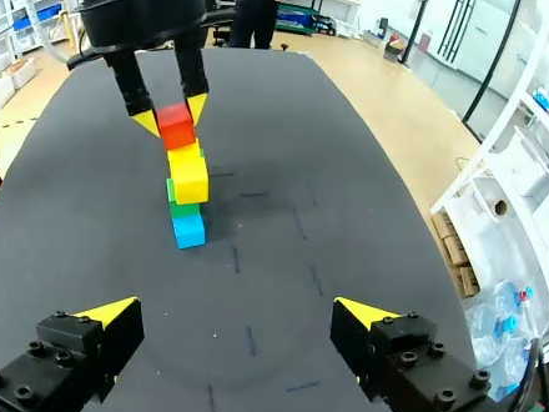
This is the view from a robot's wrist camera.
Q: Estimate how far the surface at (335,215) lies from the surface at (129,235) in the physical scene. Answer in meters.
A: 0.256 meters.
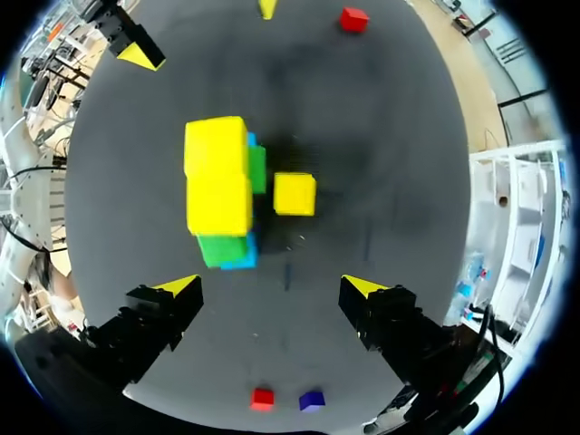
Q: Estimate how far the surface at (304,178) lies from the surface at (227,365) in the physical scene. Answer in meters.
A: 0.258 meters.
